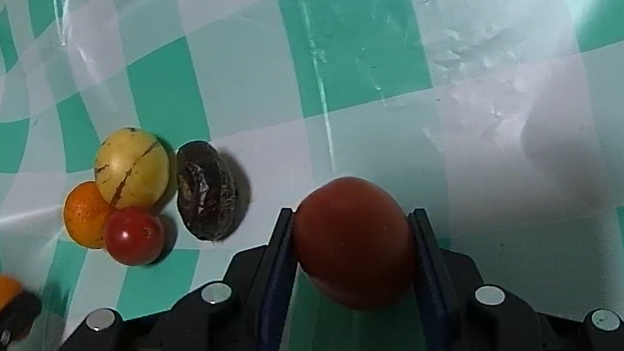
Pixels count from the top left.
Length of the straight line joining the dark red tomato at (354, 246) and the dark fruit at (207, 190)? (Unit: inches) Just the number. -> 3.1
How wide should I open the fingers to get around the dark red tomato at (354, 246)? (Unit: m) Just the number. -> 0.032
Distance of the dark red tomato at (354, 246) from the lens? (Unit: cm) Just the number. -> 9.6
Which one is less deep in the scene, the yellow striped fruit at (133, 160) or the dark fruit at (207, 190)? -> dark fruit
